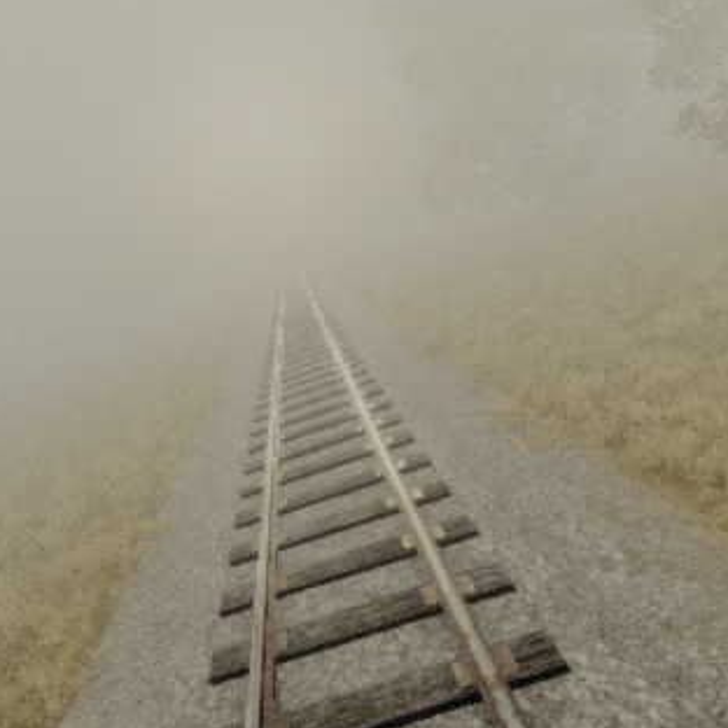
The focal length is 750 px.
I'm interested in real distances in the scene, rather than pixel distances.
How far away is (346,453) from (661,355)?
480 centimetres

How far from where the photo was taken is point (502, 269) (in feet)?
88.2

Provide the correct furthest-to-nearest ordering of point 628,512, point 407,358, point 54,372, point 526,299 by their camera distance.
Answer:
point 54,372 > point 526,299 > point 407,358 > point 628,512

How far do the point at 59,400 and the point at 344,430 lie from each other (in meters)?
24.4

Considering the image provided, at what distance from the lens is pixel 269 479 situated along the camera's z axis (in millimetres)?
10126

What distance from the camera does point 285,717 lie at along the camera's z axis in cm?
548

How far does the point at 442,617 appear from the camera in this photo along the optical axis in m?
6.29

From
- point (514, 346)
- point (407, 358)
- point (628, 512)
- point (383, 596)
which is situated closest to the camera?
point (383, 596)

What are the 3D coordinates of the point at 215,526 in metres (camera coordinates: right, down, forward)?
(-1.98, 2.06, 9.90)

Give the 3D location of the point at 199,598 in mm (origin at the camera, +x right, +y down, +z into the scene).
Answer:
(-1751, 2376, 7936)

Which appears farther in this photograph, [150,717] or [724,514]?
[724,514]

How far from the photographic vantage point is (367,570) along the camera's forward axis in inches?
290

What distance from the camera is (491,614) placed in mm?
6149

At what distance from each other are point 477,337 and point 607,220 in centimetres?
1388

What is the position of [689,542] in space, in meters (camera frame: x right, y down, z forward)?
(2.42, 1.31, 6.74)

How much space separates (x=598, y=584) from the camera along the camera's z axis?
6.45m

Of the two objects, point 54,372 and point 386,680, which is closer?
point 386,680

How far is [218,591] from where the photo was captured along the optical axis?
25.8 feet

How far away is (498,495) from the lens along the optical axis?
27.3ft

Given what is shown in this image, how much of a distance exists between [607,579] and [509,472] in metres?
2.63

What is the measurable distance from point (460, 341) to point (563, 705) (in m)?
12.4

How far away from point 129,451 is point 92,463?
1457mm

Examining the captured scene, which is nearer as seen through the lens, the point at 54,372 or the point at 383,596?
the point at 383,596
